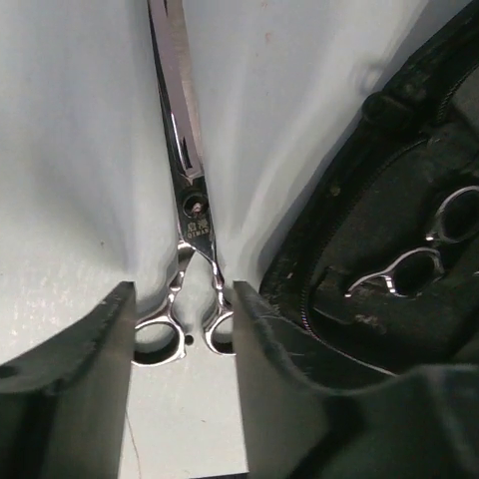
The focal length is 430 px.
Looking at this photo, which side of the black pouch at x=462, y=189 holds the scissors at x=195, y=227, right or left?
=> Left
To swap the places of the scissors at x=195, y=227 and the black pouch at x=462, y=189, which way in the image must the black pouch at x=462, y=189 move, right or left?
=> Left
